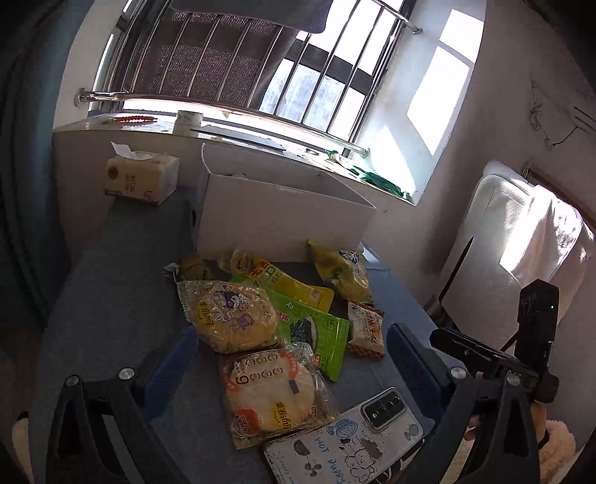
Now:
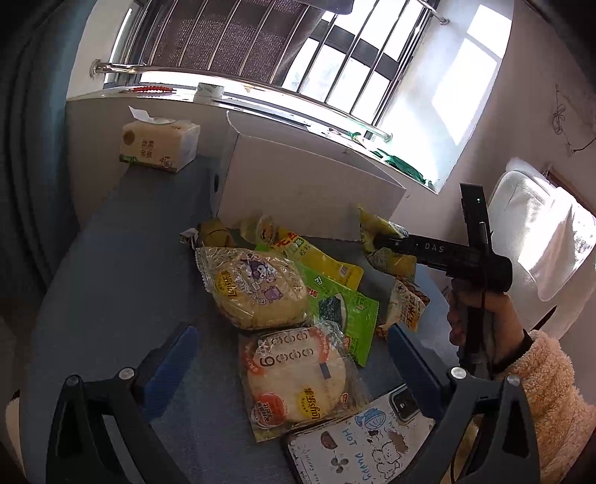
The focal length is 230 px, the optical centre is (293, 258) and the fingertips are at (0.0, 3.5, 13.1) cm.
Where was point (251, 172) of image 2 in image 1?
[223, 209]
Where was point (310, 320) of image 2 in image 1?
[280, 342]
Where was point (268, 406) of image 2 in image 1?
[244, 418]
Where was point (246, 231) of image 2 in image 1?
[223, 262]
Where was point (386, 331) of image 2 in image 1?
[356, 345]
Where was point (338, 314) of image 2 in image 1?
[308, 334]
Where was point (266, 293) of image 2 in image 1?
[240, 320]
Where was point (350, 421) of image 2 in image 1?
[321, 430]
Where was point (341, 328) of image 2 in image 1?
[311, 347]
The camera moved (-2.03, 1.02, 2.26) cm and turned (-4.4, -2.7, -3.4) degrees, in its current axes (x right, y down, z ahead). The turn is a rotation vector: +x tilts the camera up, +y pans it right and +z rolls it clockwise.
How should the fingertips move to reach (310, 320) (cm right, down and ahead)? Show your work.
Same point in image 1: (280, 342)
Lens distortion: too large to triangulate
Estimated depth ≈ 19.0 cm
Right of the camera ≈ 1.4 cm
Down from the camera ≈ 5.3 cm
From the fingertips = (right, down, depth) − fingertips = (1.4, 5.3, 19.0) − (0.0, 3.5, 13.1) = (1.4, 1.8, 5.9) cm
Between the fingers? no
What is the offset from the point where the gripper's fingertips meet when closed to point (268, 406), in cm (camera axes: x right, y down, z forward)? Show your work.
Same point in image 1: (244, 418)
Lens distortion: too large to triangulate
Estimated depth ≈ 12.7 cm
Right of the camera ≈ -1.7 cm
Down from the camera ≈ 9.7 cm
From the fingertips = (right, down, depth) − fingertips = (-1.7, 9.7, 12.7) − (0.0, 3.5, 13.1) = (-1.7, 6.2, -0.4) cm
Between the fingers? no
